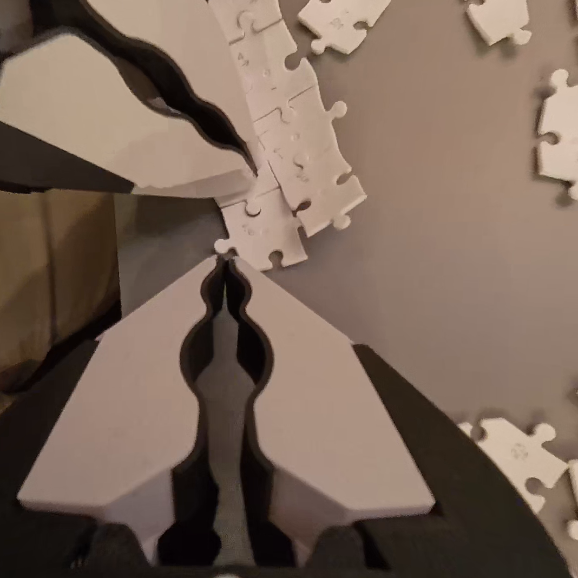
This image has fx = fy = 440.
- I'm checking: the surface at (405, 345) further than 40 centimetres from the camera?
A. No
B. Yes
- A.
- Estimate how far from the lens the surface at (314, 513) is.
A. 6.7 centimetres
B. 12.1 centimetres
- A.
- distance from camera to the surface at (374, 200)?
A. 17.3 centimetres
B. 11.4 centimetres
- A.
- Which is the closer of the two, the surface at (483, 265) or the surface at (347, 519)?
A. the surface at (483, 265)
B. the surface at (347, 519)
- B.
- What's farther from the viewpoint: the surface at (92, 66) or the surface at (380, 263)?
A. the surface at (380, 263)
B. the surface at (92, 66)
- A.
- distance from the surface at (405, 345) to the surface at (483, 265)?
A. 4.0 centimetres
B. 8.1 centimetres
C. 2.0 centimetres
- A.
